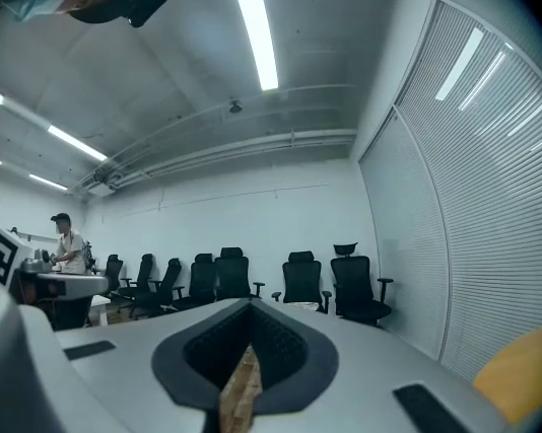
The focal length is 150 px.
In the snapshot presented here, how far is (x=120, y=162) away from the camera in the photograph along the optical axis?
251.7 centimetres

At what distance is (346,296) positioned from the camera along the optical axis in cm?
164.2

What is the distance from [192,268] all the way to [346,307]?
2.270 m

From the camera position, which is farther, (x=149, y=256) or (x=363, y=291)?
(x=149, y=256)

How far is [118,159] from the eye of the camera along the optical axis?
2682 mm

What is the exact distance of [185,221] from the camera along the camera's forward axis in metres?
2.575

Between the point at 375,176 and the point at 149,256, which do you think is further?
the point at 149,256

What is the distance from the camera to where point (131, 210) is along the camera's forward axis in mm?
2876

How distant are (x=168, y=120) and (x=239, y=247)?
2866mm

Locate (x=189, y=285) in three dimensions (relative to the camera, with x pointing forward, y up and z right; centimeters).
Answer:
(226.1, -118.9, -139.7)

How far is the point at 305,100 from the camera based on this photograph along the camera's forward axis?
2.312 meters

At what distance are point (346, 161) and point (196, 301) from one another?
10.666 ft

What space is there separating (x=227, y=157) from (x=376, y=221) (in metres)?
2.397

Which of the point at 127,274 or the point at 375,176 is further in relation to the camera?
the point at 127,274

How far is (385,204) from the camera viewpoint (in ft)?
5.376

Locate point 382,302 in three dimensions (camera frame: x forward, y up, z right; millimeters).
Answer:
(1413, -949, 1293)

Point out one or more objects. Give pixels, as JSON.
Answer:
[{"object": "person", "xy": [65, 242]}]

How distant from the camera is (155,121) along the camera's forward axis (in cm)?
232.2
